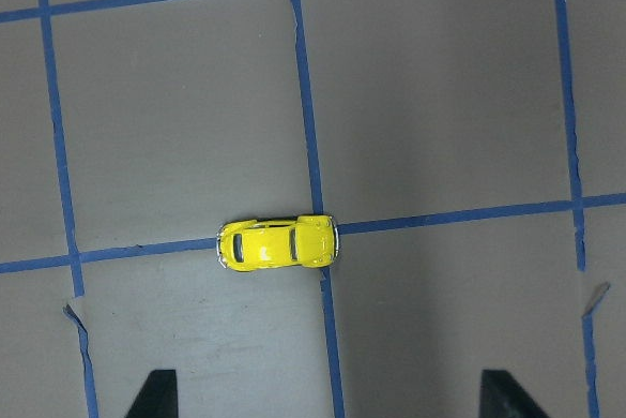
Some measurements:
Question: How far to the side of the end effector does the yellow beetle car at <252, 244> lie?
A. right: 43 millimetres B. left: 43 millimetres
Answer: B

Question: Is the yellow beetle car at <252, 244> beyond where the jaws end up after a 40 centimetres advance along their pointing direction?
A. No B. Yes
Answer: A

